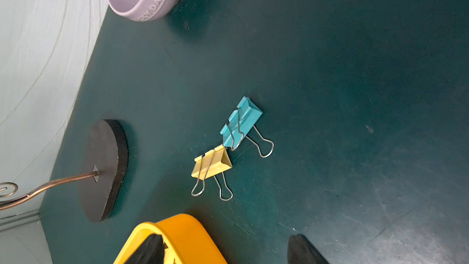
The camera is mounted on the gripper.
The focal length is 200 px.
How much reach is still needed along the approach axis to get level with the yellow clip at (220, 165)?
Around 12.7 cm

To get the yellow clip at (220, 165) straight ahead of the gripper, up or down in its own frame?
Down

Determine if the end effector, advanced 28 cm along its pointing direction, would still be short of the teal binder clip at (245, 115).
No

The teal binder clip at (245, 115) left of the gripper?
No

